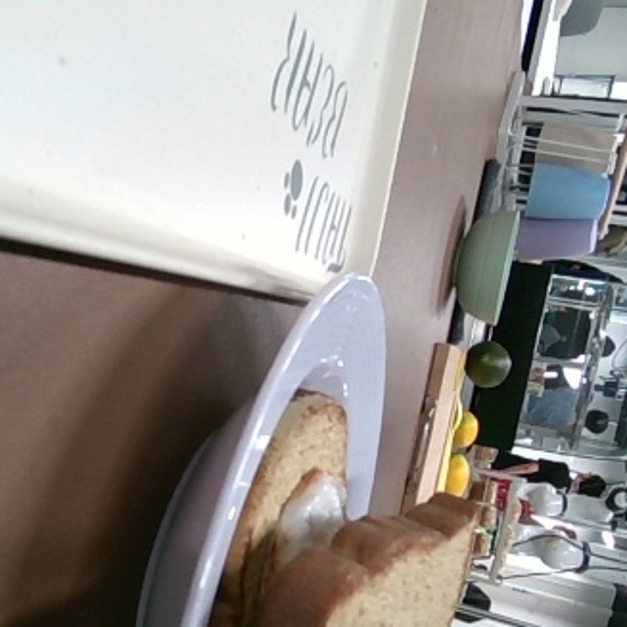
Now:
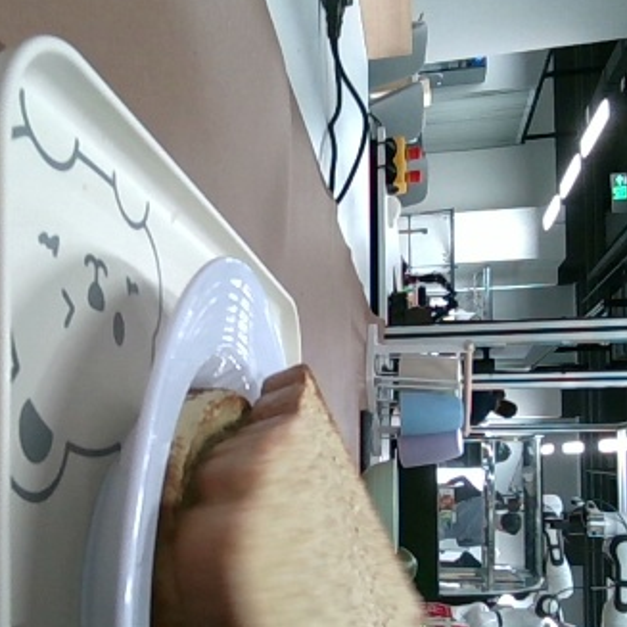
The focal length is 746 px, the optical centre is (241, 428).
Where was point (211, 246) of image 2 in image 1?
out of view
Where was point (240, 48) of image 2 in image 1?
out of view
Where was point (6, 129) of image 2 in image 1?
out of view
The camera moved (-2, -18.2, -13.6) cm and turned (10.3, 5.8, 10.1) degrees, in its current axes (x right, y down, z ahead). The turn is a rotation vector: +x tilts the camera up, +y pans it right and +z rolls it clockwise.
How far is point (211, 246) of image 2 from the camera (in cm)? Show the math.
Match in image 1: out of view, so can't triangulate
Depth ≈ 33.5 cm
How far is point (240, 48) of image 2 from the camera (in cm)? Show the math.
Match in image 1: out of view, so can't triangulate
Depth ≈ 41.4 cm
